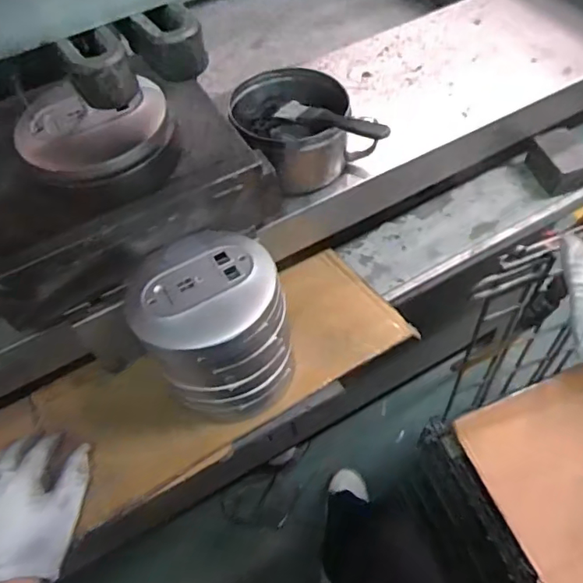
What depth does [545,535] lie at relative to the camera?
2.225 ft

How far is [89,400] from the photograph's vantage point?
1.996ft

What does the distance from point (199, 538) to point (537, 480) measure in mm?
748

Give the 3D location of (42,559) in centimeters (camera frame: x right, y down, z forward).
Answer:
(-20.6, 22.2, 46.3)

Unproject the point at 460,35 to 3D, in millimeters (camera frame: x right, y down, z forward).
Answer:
(246, -374, 766)

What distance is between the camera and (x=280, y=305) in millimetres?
495

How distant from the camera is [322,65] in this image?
2.493 feet

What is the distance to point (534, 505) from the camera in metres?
0.696

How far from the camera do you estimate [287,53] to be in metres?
0.997

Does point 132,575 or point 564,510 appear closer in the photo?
point 564,510

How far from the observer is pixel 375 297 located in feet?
2.116

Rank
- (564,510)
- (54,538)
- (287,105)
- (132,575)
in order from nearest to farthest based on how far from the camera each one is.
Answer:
(54,538) < (287,105) < (564,510) < (132,575)

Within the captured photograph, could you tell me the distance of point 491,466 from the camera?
2.366 feet

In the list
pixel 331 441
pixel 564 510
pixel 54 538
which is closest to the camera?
pixel 54 538

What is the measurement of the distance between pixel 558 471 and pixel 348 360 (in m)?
0.366

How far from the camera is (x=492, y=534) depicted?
28.63 inches

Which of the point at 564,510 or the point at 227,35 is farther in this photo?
the point at 227,35

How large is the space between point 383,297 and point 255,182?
0.783 feet

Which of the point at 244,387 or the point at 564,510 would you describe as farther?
the point at 564,510

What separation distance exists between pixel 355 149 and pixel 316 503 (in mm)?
858

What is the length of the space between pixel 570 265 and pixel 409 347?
0.815 meters

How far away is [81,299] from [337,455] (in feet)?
2.856

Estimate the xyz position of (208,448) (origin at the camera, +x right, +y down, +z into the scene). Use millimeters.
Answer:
(-80, 151, 529)
